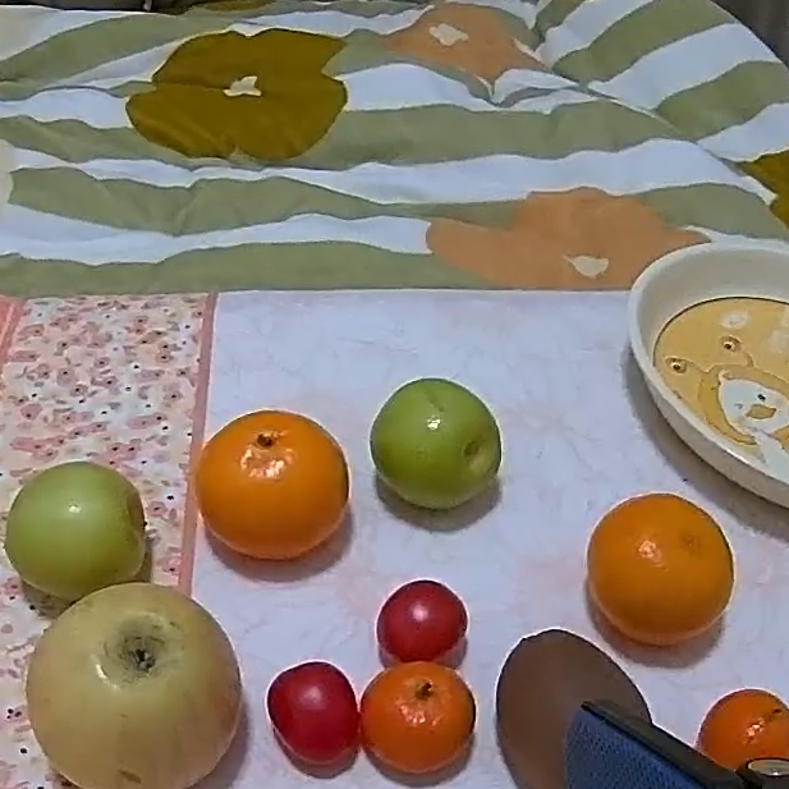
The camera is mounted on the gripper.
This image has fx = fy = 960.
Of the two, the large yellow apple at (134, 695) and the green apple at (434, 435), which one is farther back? The green apple sits farther back.
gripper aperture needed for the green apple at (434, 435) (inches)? My estimate is 2.1in.
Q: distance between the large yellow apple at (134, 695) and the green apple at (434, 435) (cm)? About 16.2cm, straight-line.
